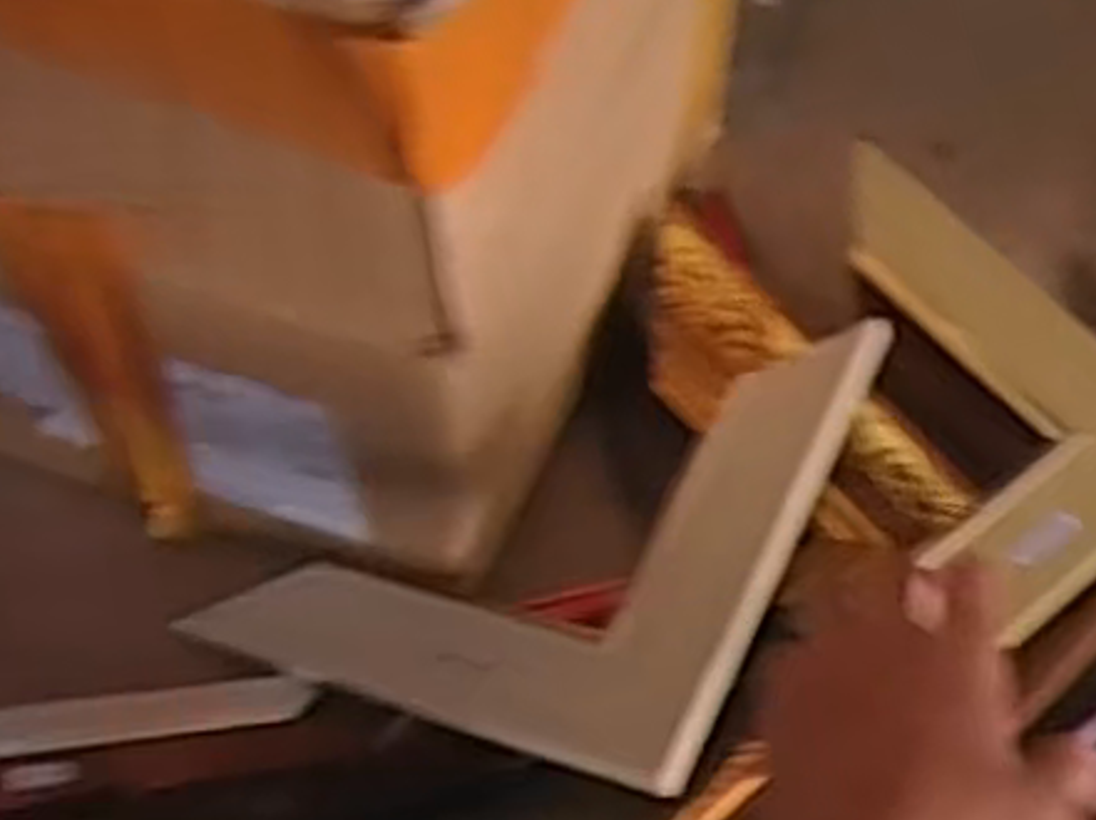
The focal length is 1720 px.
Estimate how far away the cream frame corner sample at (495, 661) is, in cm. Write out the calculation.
Opposite edges: (177, 630), (889, 323)
Real size ≈ 27.3 cm
Size in the image = √((889 − 177)² + (630 − 323)²) = 775 px
Distance from the camera = focal length × real size / size in the image = 1720 × 27.3 / 775 = 60.6 cm
